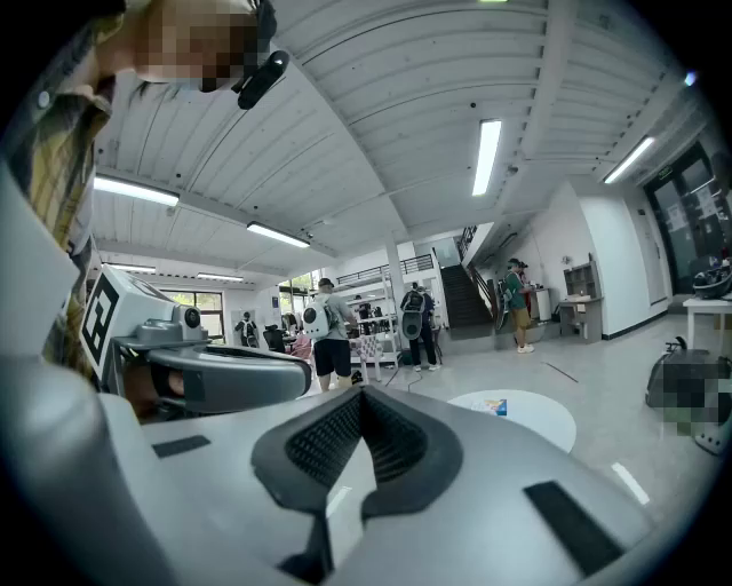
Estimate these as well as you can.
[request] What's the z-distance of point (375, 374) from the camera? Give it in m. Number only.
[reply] 2.93
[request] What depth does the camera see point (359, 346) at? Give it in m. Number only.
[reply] 2.20
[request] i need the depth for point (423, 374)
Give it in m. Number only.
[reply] 2.60
